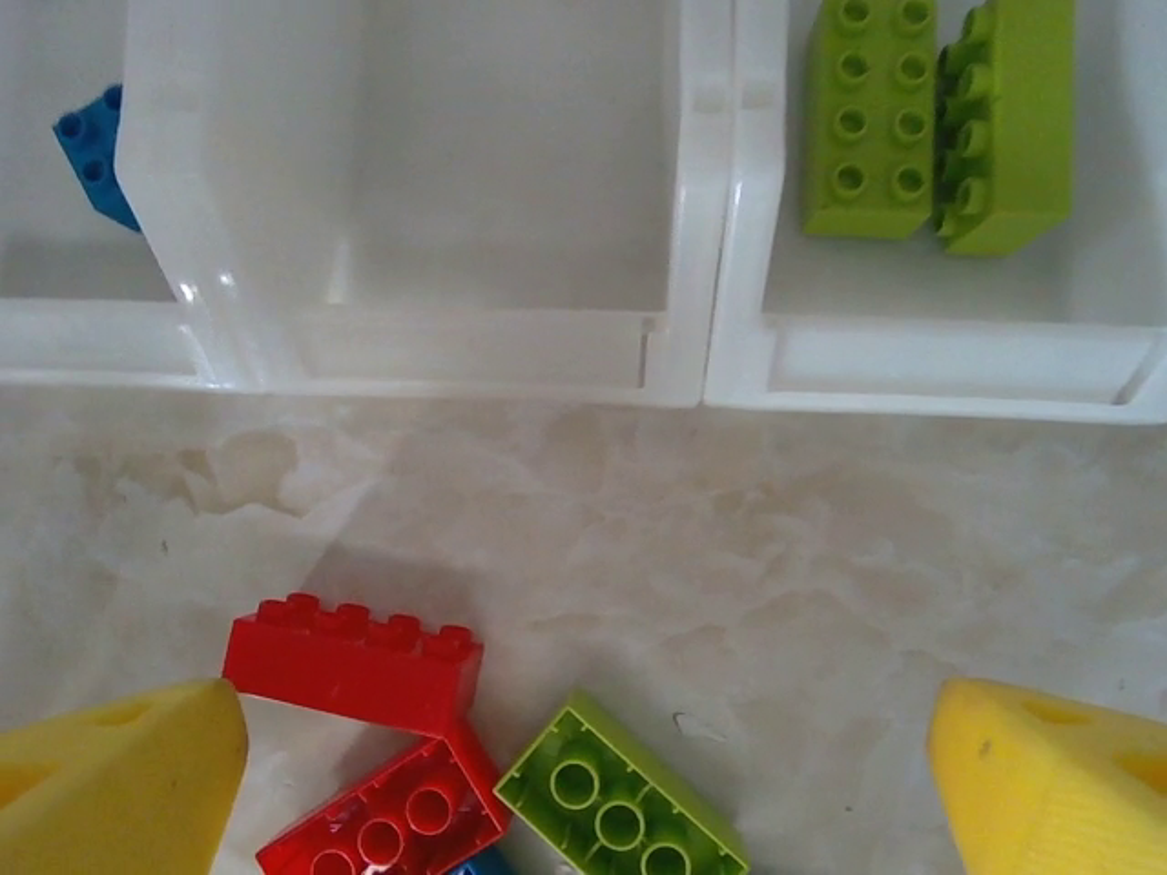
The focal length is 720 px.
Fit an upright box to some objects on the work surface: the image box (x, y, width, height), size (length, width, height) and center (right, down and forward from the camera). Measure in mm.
red toy brick: [222, 592, 261, 144], [65, 26, 32], [-62, 62, 204] mm

